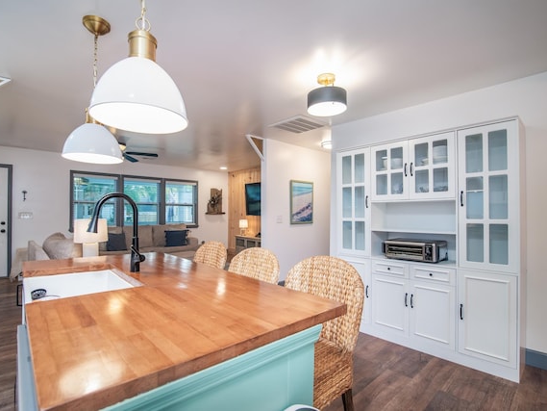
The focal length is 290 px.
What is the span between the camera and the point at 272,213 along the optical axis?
14.8 ft

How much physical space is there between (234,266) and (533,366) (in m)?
2.64

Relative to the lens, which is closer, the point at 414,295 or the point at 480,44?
the point at 480,44

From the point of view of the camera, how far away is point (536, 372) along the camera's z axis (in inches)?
96.3

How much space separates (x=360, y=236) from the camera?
3306 mm

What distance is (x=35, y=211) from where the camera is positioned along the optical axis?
18.1 ft

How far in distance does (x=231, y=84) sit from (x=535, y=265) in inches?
120

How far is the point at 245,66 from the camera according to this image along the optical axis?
2.31m

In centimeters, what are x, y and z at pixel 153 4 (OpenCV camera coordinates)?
(-66, -110, 159)

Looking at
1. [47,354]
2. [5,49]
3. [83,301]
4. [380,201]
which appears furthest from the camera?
[380,201]

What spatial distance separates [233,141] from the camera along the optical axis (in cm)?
470

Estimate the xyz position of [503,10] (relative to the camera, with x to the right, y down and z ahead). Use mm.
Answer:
(1281, -1091, 1686)

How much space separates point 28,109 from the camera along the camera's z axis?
325cm

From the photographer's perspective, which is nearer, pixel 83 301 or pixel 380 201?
pixel 83 301

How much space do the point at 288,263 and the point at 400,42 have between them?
3431 millimetres

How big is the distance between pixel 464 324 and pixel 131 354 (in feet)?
8.97

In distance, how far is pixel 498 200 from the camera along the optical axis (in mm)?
2457

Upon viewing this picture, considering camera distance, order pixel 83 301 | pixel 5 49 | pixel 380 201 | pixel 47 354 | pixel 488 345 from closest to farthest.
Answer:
pixel 47 354, pixel 83 301, pixel 5 49, pixel 488 345, pixel 380 201

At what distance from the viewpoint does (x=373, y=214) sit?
10.6 feet

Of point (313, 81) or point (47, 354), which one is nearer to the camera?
point (47, 354)

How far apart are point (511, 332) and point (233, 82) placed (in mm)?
3009

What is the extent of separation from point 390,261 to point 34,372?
2.92m

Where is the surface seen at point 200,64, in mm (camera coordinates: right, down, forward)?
(-576, -1102, 2291)
